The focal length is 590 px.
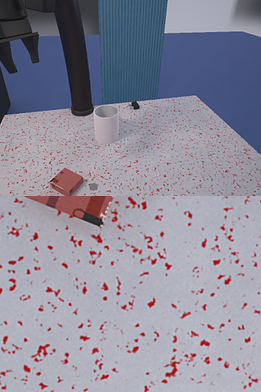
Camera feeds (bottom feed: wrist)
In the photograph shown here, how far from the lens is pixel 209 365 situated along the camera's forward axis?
44.6 centimetres

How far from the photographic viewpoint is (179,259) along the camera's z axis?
429 mm

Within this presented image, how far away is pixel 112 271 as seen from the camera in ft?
1.384

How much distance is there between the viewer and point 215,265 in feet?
1.423

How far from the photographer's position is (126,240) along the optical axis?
0.420 metres

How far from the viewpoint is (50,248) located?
0.412 meters
